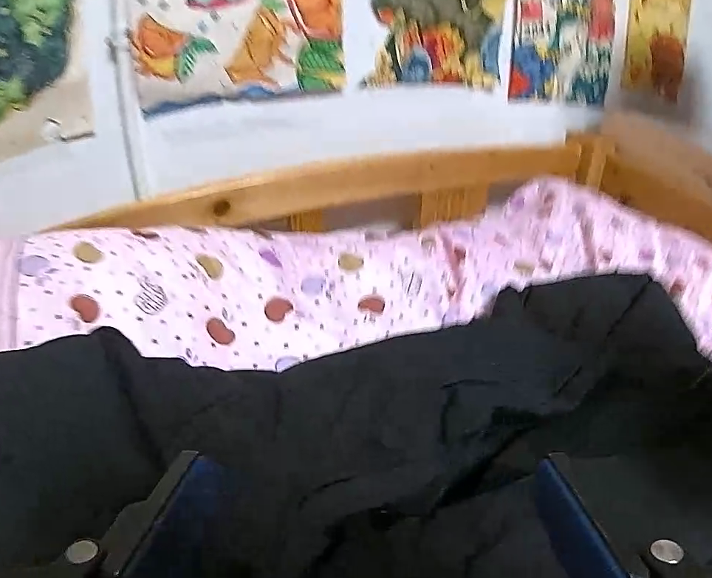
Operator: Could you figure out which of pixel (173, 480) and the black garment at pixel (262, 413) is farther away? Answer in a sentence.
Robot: In this photo, of pixel (173, 480) and the black garment at pixel (262, 413), the more distant one is the black garment at pixel (262, 413).
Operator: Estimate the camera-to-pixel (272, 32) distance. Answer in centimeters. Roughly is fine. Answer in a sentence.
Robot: Relative to the camera, pixel (272, 32) sits at a depth of 48 centimetres.
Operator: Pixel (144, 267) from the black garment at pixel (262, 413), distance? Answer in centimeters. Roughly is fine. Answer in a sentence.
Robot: The 3D distance between pixel (144, 267) and the black garment at pixel (262, 413) comes to 14 centimetres.
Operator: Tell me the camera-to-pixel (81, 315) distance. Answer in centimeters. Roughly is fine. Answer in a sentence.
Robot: Relative to the camera, pixel (81, 315) sits at a depth of 23 centimetres.
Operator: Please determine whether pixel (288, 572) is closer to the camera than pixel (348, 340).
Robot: Yes
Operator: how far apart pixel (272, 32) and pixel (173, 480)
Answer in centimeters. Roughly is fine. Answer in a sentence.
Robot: Pixel (272, 32) and pixel (173, 480) are 53 centimetres apart.
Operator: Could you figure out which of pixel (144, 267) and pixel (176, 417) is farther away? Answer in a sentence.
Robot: Comparing pixel (144, 267) with pixel (176, 417), the object at greater depth is pixel (144, 267).
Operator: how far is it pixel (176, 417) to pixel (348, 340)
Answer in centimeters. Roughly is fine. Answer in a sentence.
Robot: The estimated distance from pixel (348, 340) to pixel (176, 417) is 15 centimetres.
